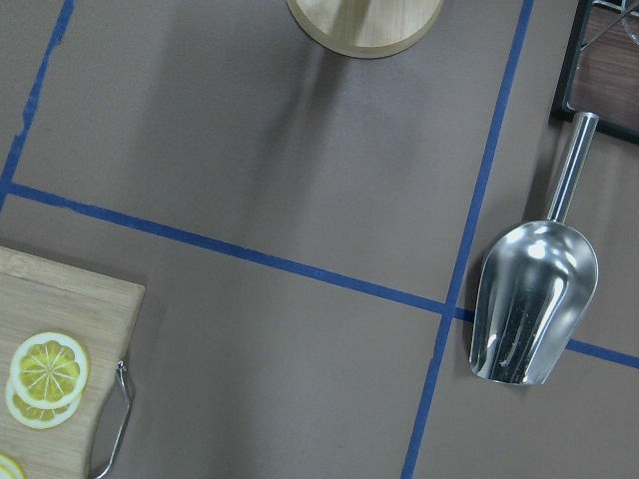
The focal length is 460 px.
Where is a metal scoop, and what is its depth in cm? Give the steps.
Location: (537, 281)
Endpoints: (498, 240), (595, 255)
Span in pixels = √((595 - 498)² + (255 - 240)²) = 98 px
True span ≈ 7.7 cm
Depth = focal length × true span / span in pixels = 460 × 7.7 / 98 = 36.1 cm
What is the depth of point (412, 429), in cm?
40.4
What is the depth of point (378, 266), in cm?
41.1
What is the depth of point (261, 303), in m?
0.400
